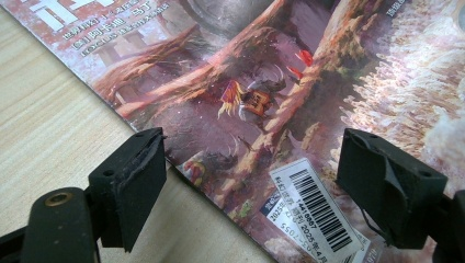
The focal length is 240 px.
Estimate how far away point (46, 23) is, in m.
0.138
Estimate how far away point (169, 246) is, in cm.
9.1
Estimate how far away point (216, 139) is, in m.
0.108
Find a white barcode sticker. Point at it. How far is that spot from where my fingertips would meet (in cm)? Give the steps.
Where the fingertips would meet: pixel (252, 147), depth ≈ 11.4 cm
White barcode sticker: pixel (325, 228), depth ≈ 9.5 cm
Forward = object depth − fingertip depth = 9.5 − 11.4 = -1.9 cm
Right of the fingertips ≈ 2.7 cm
Down from the fingertips ≈ 3.1 cm
Distance = √(forward² + right² + down²) = √((-1.9)² + 2.7² + 3.1²) = 4.5 cm
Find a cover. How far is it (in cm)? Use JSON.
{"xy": [257, 73], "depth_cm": 12.9}
